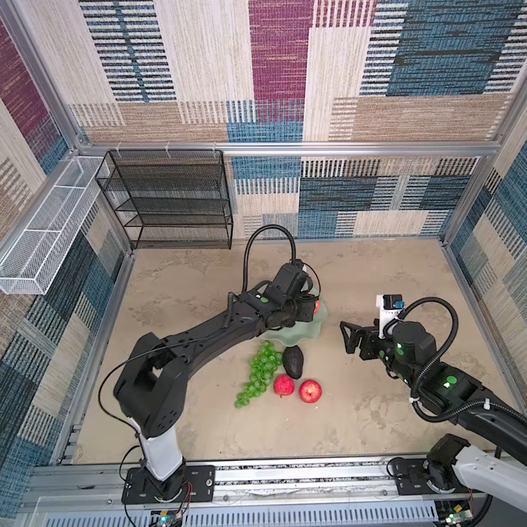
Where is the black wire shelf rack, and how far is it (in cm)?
(164, 199), 113.0 cm
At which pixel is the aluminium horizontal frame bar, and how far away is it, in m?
(347, 146), 1.008 m
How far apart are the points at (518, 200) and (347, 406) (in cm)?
72.0
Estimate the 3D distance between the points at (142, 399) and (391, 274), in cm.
91.0
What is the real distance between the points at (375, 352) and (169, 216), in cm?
84.1
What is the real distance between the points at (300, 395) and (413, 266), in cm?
61.6
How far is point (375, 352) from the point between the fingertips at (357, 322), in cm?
11.1
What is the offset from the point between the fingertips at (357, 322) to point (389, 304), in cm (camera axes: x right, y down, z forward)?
3.5, -5.3, -12.0
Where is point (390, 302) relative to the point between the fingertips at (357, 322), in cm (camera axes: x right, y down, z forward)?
3.6, -5.8, -12.1
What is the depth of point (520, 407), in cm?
89.7
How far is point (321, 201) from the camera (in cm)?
115.4
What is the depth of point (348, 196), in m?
1.138
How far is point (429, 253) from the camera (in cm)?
119.8
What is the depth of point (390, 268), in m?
1.171
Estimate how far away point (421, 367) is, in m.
0.580
